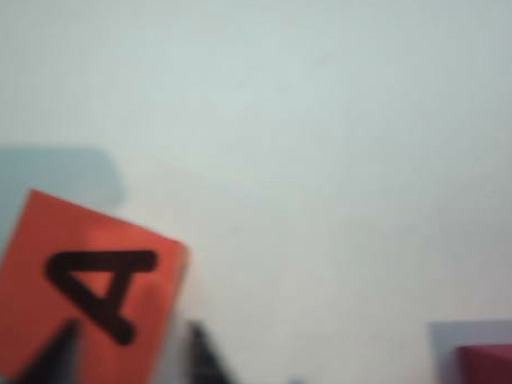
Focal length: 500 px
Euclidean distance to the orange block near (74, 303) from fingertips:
49 mm
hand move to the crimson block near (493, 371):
Right 108 mm; down 63 mm; forward 41 mm
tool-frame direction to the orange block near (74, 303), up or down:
Down
